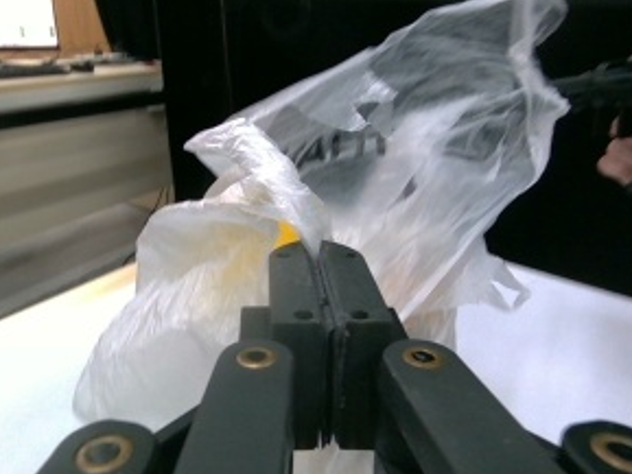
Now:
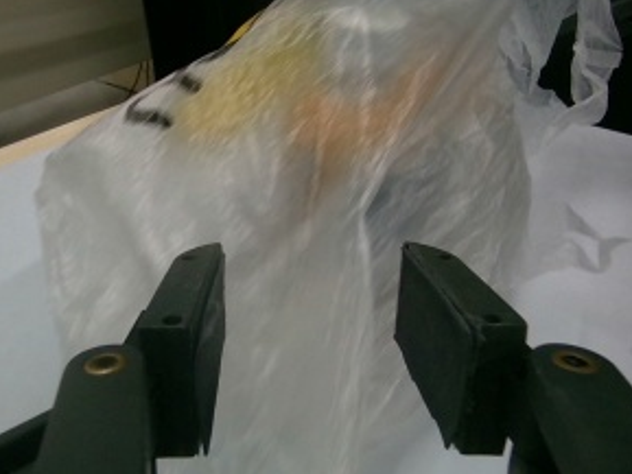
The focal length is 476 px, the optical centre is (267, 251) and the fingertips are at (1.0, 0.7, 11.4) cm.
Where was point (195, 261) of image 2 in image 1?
[235, 472]
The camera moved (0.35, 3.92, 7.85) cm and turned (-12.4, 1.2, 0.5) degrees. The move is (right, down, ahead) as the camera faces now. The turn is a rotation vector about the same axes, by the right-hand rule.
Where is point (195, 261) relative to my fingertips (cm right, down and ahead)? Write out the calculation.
Match in image 1: (235, 472)
Lens distortion: small
With the camera's turn undone = (235, 472) rotated by (12.4, -1.2, -0.5) degrees = (229, 357)
Shift in y = 357 - 261 = 96 px
Pixels from centre = 357 - 251 = 106 px
Depth = (focal length × move down - pixels from centre × move ahead) / shift = (476 × 3.92 - 106 × 7.85) / 96 = (1865.92 - 832.1) / 96 = 1033.82 / 96 = 10.8 cm
Right of the camera = (x - centre x) × depth / focal length = (195 - 267) × 10.8 / 476 = -1.6 cm
Down from the camera = (y - centre y) × depth / focal length = (261 - 251) × 10.8 / 476 = 0.2 cm
From the fingertips = (right, down, depth) - fingertips = (-1.6, 0.2, 10.8) - (1.0, 0.7, 11.4) = (-2.6, -0.5, -0.6) cm
If I closed now, would that point be between the fingertips? maybe
